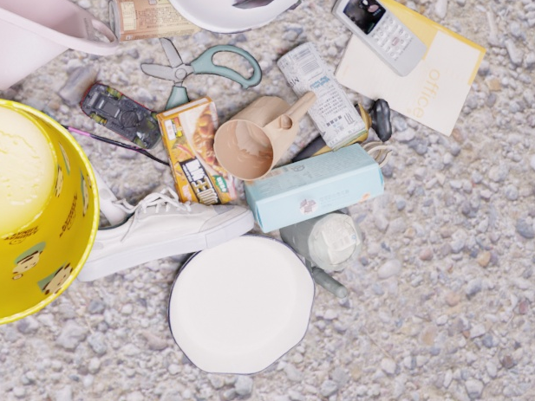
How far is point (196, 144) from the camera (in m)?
1.045
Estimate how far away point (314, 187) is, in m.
1.038
